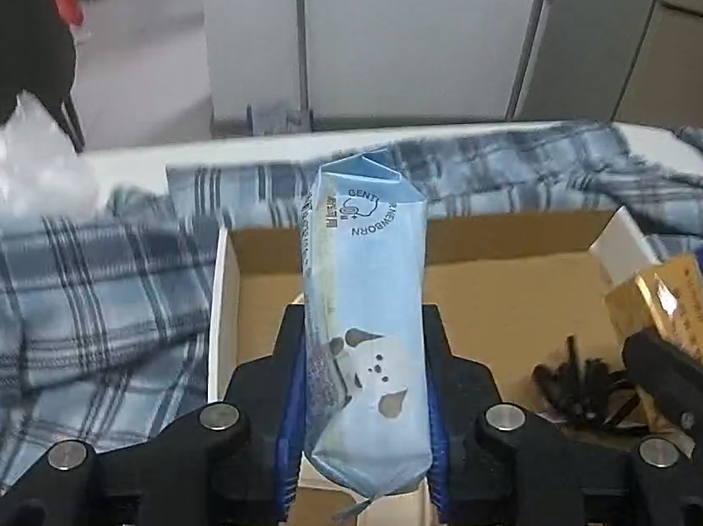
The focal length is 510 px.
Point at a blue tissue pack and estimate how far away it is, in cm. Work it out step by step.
Location: (363, 217)
Endpoints: (306, 328), (421, 326)
Apparent span = sqrt((421 - 306)**2 + (328 - 326)**2) = 115 px
Actual span ~ 2.3 cm
Distance = focal length * actual span / apparent span = 510 * 2.3 / 115 = 10.2 cm
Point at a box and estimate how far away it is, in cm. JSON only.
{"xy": [516, 285], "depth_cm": 29.4}
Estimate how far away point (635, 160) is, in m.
0.396
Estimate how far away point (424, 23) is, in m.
1.327
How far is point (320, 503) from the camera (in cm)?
19.4
